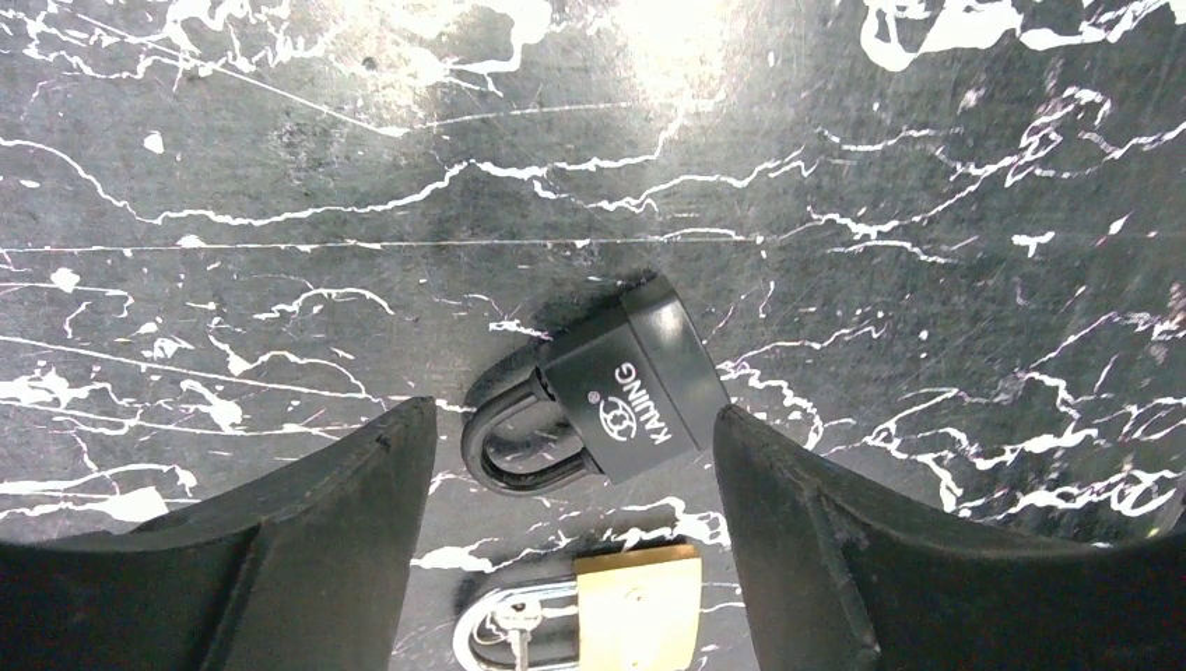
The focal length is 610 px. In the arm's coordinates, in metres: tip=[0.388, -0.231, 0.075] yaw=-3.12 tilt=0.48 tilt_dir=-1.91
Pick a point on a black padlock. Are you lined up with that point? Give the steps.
Black padlock: pixel (624, 371)
Where the gripper would land: (551, 348)
Error right in the image: about 0.020 m
Error up in the image: about -0.005 m
Image right, in the arm's axes = (cos(yaw), sin(yaw)) = (cos(-3.12), sin(-3.12)) = (-1.000, -0.022)
Image up, in the arm's axes = (-sin(yaw), cos(yaw)) = (0.022, -1.000)
Move = error right * image right + error up * image up = 0.020 * (-1.000, -0.022) + (-0.005) * (0.022, -1.000) = (-0.020, 0.005) m
Target = tip + move = (0.388, -0.231) + (-0.020, 0.005) = (0.368, -0.226) m
Length of the move = sqrt((-0.020)^2 + 0.005^2) = 0.021 m
Lined up (within 0.02 m)? 0.021 >= 0.02, so no
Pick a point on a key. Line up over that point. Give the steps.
Key: pixel (516, 615)
Where the gripper would land: (551, 348)
Error right in the image: about -0.016 m
Error up in the image: about -0.126 m
Image right, in the arm's axes = (cos(yaw), sin(yaw)) = (cos(-3.12), sin(-3.12)) = (-1.000, -0.022)
Image up, in the arm's axes = (-sin(yaw), cos(yaw)) = (0.022, -1.000)
Move = error right * image right + error up * image up = -0.016 * (-1.000, -0.022) + (-0.126) * (0.022, -1.000) = (0.013, 0.126) m
Target = tip + move = (0.388, -0.231) + (0.013, 0.126) = (0.401, -0.105) m
Length of the move = sqrt(0.013^2 + 0.126^2) = 0.127 m
Lined up before moving (within 0.02 m)? 0.127 >= 0.02, so no
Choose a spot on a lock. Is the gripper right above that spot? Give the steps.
Lock: pixel (635, 587)
Where the gripper would land: (551, 348)
Error right in the image: about 0.031 m
Error up in the image: about -0.108 m
Image right, in the arm's axes = (cos(yaw), sin(yaw)) = (cos(-3.12), sin(-3.12)) = (-1.000, -0.022)
Image up, in the arm's axes = (-sin(yaw), cos(yaw)) = (0.022, -1.000)
Move = error right * image right + error up * image up = 0.031 * (-1.000, -0.022) + (-0.108) * (0.022, -1.000) = (-0.033, 0.107) m
Target = tip + move = (0.388, -0.231) + (-0.033, 0.107) = (0.355, -0.124) m
Length of the move = sqrt((-0.033)^2 + 0.107^2) = 0.112 m
Lined up (within 0.02 m)? 0.112 >= 0.02, so no
